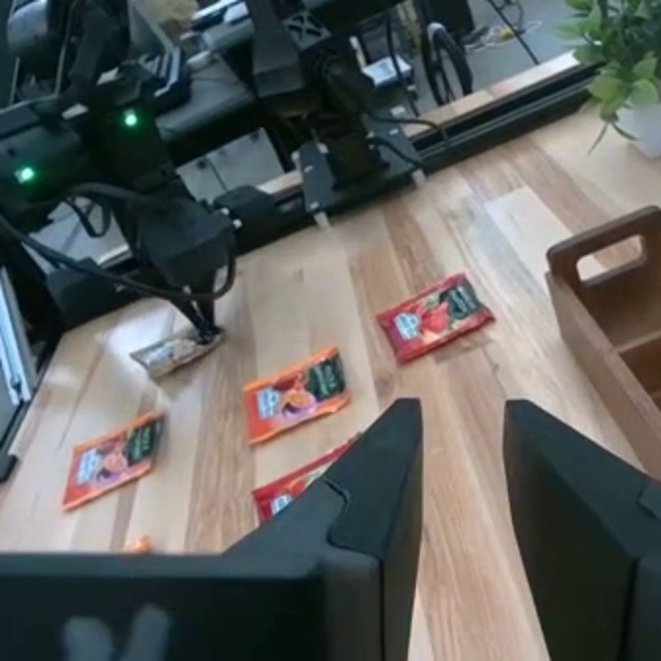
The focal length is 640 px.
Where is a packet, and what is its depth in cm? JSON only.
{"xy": [442, 314], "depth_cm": 45.5}
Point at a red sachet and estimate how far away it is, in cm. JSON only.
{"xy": [267, 493], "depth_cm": 38.3}
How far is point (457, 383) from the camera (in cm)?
40.3
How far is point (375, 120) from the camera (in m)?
0.73
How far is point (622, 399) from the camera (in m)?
0.30
